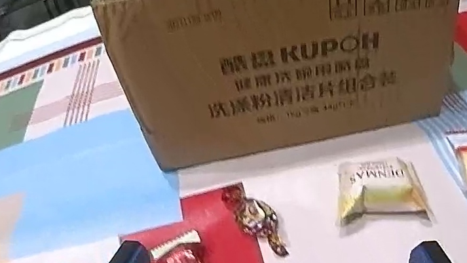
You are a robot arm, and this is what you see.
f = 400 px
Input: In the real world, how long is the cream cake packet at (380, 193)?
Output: 5.4 cm.
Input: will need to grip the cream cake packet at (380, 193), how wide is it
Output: 3.5 cm.
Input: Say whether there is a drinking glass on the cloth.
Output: No, there isn't.
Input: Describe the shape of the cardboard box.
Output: It is a rectangular box shape with straight edges.
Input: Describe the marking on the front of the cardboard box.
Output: Dark printed Chinese characters and "KUPOH"
